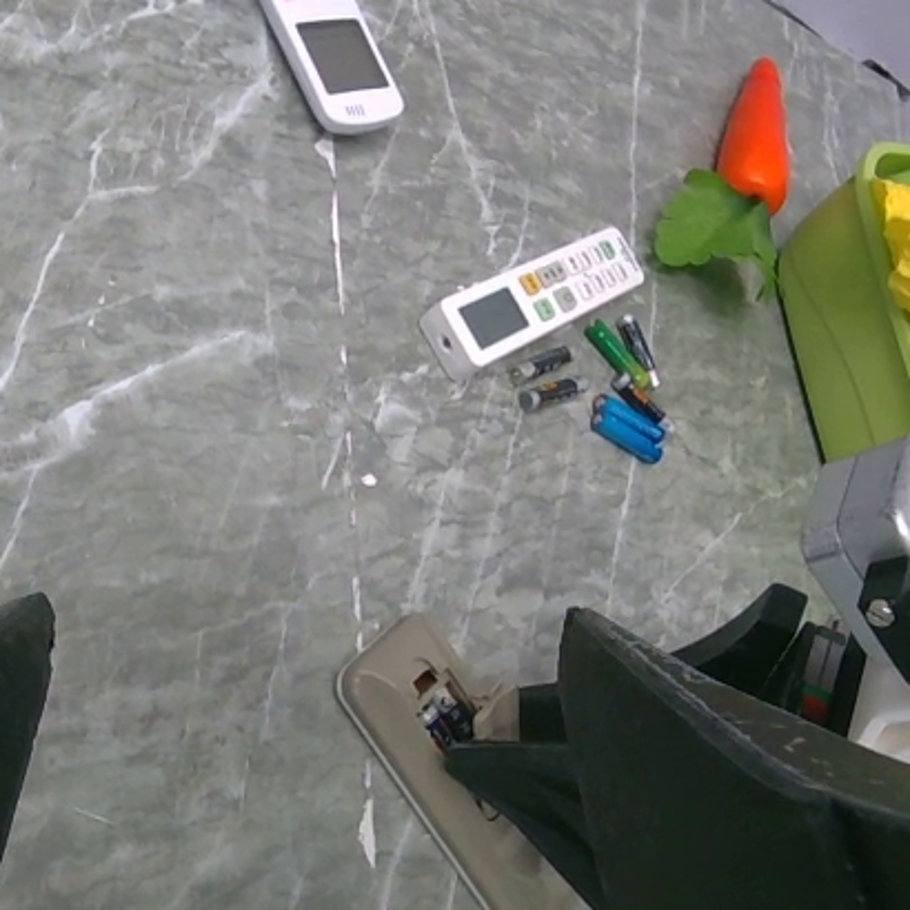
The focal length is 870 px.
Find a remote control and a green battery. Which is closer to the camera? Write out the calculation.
Remote control: at (511, 309), depth ≈ 40.7 cm
Green battery: at (600, 336), depth ≈ 45.5 cm
Comparison: 40.7 < 45.5
Closer to the camera: remote control
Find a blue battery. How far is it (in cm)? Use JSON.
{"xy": [611, 427], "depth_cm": 44.0}
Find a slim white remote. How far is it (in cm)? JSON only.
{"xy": [325, 76], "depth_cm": 38.7}
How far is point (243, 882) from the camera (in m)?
0.294
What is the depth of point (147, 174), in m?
0.350
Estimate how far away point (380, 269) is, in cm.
39.9
